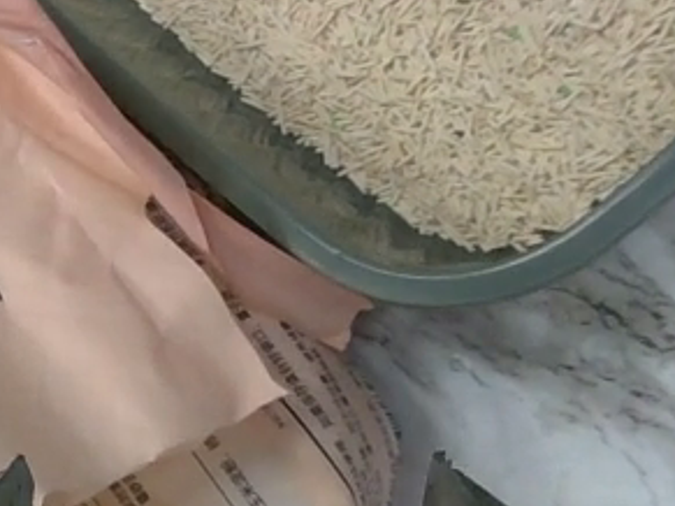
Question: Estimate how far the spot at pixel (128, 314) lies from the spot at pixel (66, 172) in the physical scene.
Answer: 39 millimetres

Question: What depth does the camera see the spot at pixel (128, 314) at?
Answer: 205 millimetres

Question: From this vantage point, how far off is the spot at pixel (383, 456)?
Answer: 235 millimetres

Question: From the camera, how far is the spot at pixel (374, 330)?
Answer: 287 millimetres

